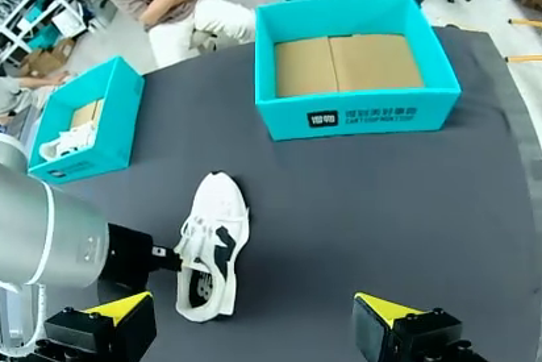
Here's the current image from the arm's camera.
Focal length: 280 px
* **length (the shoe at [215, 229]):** 28.1 cm
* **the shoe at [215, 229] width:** 11.1 cm
